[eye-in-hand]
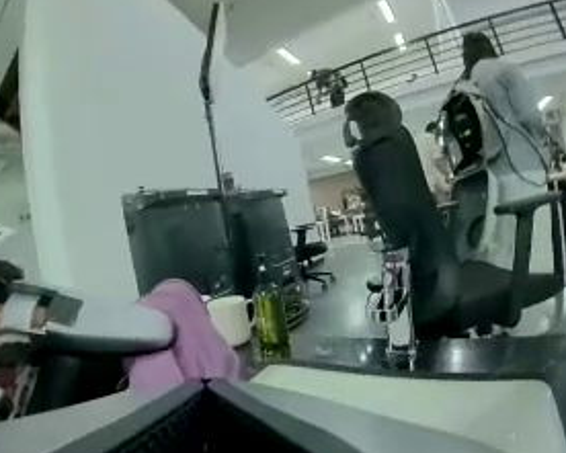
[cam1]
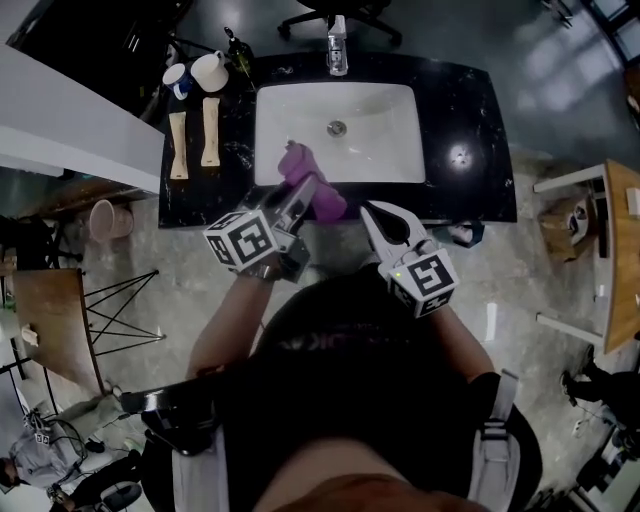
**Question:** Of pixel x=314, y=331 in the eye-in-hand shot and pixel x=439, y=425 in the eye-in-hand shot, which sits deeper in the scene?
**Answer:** Pixel x=314, y=331 in the eye-in-hand shot.

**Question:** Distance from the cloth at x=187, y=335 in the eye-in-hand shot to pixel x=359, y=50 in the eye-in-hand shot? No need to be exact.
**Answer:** Approx. 6701 mm.

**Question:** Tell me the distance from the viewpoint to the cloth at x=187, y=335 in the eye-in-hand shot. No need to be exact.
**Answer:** Approx. 192 mm.

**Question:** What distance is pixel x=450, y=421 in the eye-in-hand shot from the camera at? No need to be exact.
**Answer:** Approx. 325 mm.

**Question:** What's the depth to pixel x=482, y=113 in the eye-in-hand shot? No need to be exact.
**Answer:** Approx. 1335 mm.

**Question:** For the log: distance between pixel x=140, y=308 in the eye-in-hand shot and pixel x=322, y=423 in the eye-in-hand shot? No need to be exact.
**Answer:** Approx. 143 mm.

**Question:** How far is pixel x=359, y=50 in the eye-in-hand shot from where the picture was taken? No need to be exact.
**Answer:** Approx. 5688 mm.

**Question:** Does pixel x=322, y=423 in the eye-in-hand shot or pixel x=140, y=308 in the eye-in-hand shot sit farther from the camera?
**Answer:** Pixel x=140, y=308 in the eye-in-hand shot.

